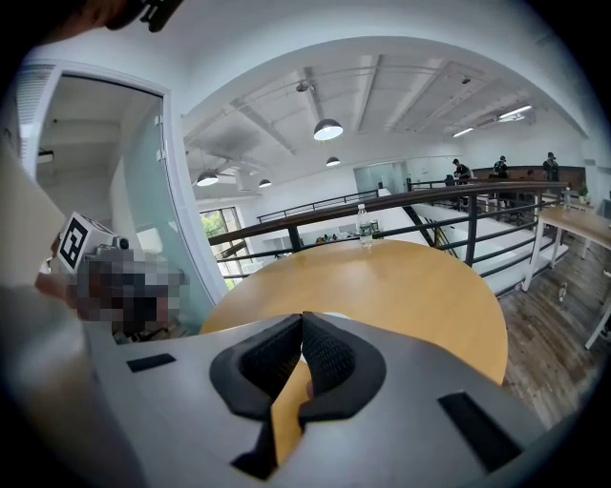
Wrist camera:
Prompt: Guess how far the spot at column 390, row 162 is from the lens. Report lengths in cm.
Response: 445.7 cm.

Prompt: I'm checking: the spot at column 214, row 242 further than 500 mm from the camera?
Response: Yes.

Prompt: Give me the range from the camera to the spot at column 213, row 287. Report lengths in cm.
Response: 104.7 cm.

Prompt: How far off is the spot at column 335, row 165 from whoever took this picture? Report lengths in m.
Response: 4.764 m.

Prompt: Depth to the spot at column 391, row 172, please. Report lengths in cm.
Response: 459.0 cm.

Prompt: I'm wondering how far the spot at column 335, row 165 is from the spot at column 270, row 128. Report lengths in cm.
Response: 256.8 cm.

